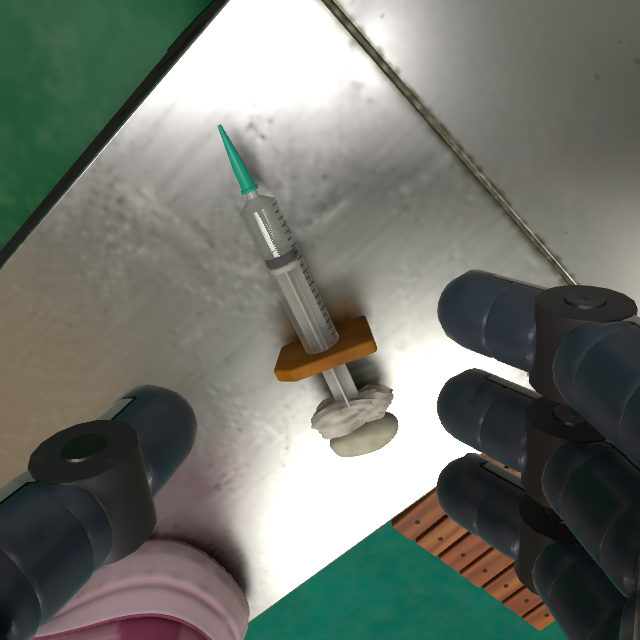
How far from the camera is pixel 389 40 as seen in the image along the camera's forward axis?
0.744 ft

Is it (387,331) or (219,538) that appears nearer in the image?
(387,331)

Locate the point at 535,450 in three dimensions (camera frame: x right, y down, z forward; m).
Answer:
(0.040, 0.024, 0.110)

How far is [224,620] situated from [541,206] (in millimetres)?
254

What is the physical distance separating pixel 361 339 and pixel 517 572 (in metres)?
0.136

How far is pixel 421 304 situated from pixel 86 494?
194 mm

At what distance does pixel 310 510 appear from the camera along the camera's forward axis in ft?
1.051

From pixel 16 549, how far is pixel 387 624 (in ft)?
5.228

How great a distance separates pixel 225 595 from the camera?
0.313 meters

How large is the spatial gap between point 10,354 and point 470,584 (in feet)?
4.610

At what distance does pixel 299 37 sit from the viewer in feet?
0.743

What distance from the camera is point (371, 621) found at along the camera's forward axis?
148.8 cm

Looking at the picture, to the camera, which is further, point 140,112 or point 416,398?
point 416,398

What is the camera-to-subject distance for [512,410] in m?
0.116

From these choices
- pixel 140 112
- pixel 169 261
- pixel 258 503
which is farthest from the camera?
pixel 258 503

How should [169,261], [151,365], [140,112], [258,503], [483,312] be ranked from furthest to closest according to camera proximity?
[258,503] → [151,365] → [169,261] → [140,112] → [483,312]

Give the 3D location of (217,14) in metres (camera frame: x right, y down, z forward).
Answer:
(-0.038, -0.114, 0.223)

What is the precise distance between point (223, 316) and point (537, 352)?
0.620 feet

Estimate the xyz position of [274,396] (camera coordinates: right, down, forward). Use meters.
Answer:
(-0.022, 0.037, 0.291)

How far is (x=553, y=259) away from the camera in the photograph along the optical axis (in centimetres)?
26.3

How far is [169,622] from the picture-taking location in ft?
0.947

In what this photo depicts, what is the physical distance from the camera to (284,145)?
243 millimetres

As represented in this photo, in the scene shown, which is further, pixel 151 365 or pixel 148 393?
pixel 151 365
